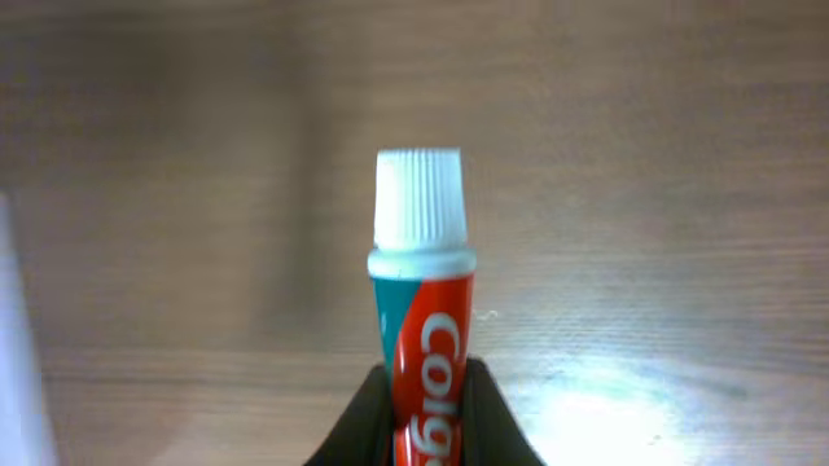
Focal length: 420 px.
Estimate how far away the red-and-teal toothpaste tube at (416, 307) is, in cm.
7.7
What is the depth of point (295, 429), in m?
0.19
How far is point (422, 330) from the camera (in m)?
0.07
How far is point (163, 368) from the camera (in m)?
0.19
